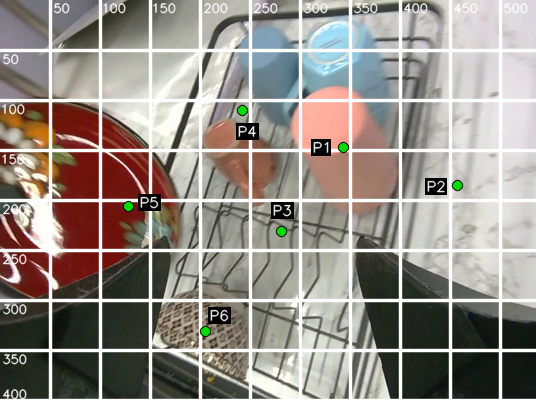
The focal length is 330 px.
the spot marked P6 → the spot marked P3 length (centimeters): 16.1
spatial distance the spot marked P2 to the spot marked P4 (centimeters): 30.2
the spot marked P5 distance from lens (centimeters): 22.7
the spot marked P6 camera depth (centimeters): 29.1
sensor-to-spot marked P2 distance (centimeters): 34.5
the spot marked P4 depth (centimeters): 48.8
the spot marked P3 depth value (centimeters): 41.1
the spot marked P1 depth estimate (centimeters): 24.4
